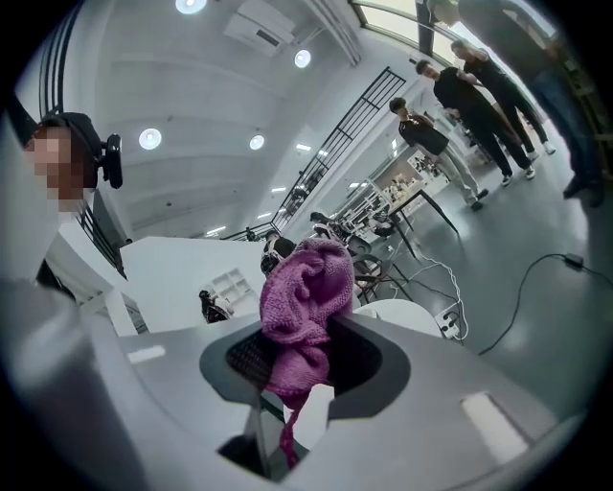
**Less than 3 m between the lens and the spot at pixel [418, 239]? Answer yes or no.**
yes

**how far away is the spot at pixel [205, 272] from the camera in this shot**
2.86 m

**I want the depth gap: how far behind the cloth at [301, 308] is the spot at pixel [193, 147]?**
3.08 m

**Tell me by how much the spot at pixel [299, 155] is farther from the camera than the spot at pixel [186, 271].**
2.39 m

**The spot at pixel [210, 150] and the spot at pixel [196, 288]: which one is nearer to the camera?**
the spot at pixel [196, 288]

**If you measured straight from the spot at pixel [186, 271] to the cloth at [301, 308] with a ruler, what would you get?**
3.65 m

**Please give distance of the spot at pixel [196, 288] from the spot at pixel [299, 155].**
5.26 m

**Now find how far the spot at pixel [193, 147] is from the spot at pixel [210, 150].**
0.52 m

